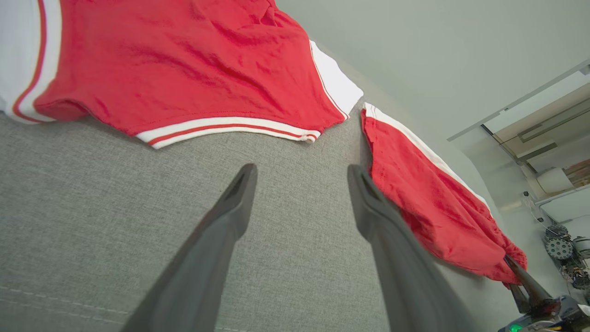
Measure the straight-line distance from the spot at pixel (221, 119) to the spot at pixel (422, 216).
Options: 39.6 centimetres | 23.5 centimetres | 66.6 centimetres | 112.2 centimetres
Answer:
23.5 centimetres
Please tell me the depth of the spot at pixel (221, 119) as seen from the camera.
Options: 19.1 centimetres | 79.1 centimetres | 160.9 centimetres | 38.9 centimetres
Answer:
19.1 centimetres
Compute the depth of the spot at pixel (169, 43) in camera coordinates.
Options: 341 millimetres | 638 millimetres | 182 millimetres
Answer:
182 millimetres
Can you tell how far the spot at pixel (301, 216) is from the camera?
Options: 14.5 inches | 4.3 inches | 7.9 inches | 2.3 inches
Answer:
7.9 inches
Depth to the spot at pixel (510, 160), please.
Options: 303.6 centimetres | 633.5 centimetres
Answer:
303.6 centimetres
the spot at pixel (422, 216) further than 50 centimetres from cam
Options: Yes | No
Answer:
No
